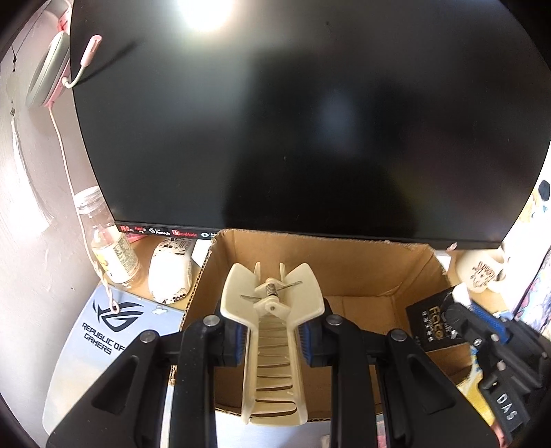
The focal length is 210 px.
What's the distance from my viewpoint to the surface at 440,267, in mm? 172
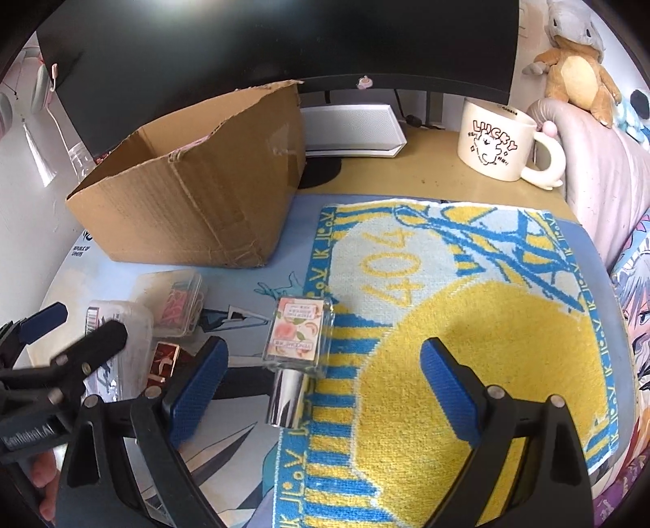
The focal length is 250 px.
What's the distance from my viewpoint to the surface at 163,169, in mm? 107
